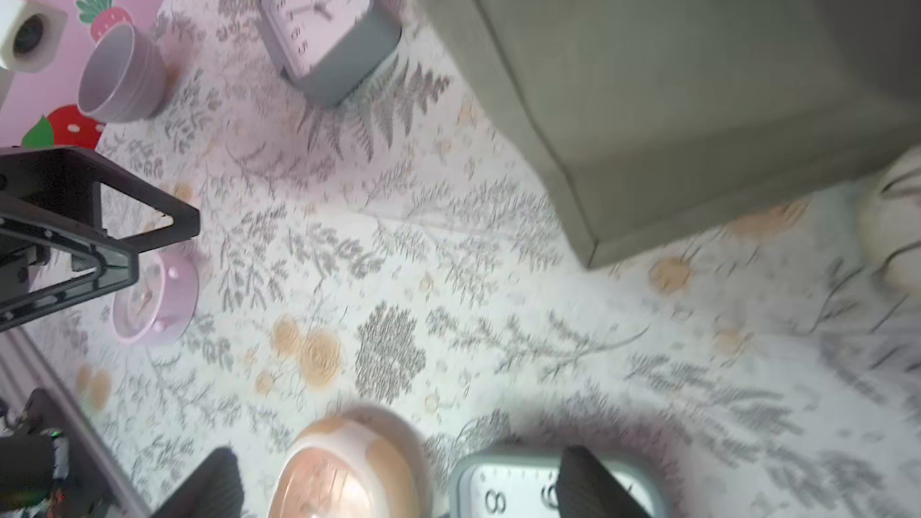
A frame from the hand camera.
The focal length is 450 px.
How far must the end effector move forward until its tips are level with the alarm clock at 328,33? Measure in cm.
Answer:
about 36.3 centimeters
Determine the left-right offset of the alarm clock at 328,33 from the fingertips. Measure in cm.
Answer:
left by 6.6 centimeters
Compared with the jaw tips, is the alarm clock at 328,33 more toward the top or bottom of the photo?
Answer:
top
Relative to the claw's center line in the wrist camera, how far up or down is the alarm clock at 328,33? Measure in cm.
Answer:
up by 5.0 centimeters
